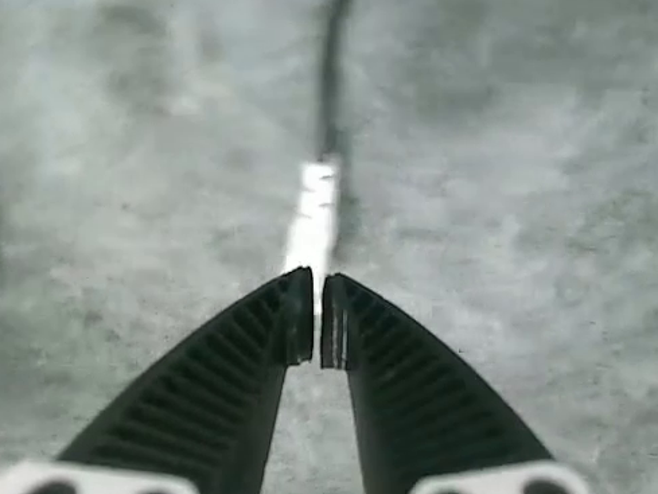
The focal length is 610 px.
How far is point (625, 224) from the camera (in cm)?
16.4
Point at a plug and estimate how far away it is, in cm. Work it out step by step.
Position in the image: (314, 212)
Edges: (289, 230), (335, 239)
Span in pixels = sqrt((335 - 289)^2 + (239 - 230)^2) = 47 px
Real span: about 1.3 cm
Distance from the camera = focal length * real span / span in pixels = 610 * 1.3 / 47 = 16.9 cm
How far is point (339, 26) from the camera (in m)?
0.133
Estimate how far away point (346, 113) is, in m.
0.144
